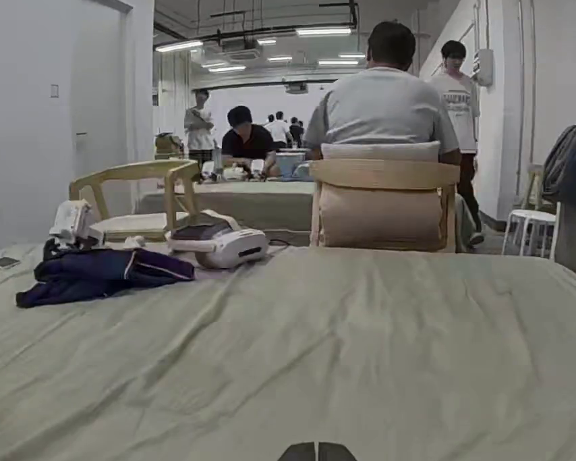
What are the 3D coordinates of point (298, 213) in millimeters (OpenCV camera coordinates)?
(58, -96, 2168)

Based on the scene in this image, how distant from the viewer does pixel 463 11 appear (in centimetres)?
433.1

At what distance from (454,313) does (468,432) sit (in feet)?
1.036

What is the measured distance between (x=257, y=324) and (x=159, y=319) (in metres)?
0.175

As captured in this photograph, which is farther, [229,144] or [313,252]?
[229,144]

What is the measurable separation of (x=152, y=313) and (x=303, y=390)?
0.350m

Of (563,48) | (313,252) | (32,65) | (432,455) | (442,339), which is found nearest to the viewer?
(432,455)

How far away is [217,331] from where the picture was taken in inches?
23.08

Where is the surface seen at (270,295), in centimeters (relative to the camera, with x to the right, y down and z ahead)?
(-3.4, 12.5, 73.2)

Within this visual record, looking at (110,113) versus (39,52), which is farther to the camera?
(110,113)

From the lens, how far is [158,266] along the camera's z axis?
832 mm

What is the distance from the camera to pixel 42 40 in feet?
7.497

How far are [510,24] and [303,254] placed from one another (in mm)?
3511

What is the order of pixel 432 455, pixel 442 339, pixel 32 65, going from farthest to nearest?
pixel 32 65
pixel 442 339
pixel 432 455

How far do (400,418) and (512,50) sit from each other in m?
3.848

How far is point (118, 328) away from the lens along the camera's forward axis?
59.7 cm

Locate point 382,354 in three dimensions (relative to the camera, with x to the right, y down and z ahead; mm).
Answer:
(131, 171, 505)

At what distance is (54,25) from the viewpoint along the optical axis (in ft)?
7.829

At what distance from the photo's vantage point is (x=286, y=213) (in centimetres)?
218.1

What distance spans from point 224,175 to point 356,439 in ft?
9.473

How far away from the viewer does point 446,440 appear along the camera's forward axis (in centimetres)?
32.7

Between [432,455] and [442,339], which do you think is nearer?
[432,455]

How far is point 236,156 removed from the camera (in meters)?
3.415
